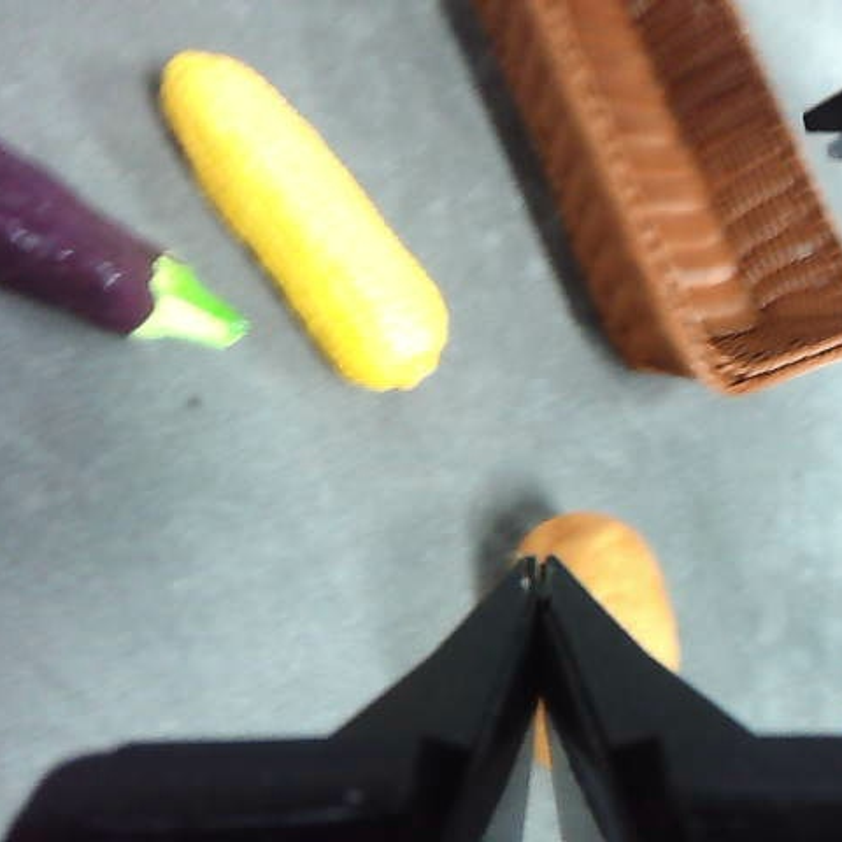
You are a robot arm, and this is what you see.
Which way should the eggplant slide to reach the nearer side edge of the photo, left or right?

left

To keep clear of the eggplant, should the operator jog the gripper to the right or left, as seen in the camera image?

right

